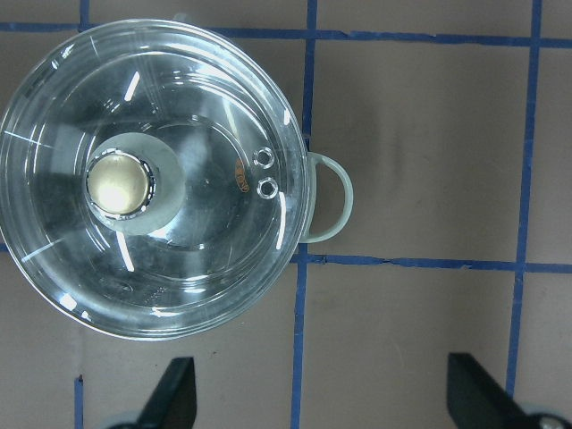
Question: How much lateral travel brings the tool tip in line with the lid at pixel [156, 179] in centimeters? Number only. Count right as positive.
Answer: -9.6

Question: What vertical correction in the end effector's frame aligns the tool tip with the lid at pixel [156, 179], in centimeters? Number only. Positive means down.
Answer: -7.1

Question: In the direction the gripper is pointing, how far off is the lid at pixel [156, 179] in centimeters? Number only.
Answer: 11.2

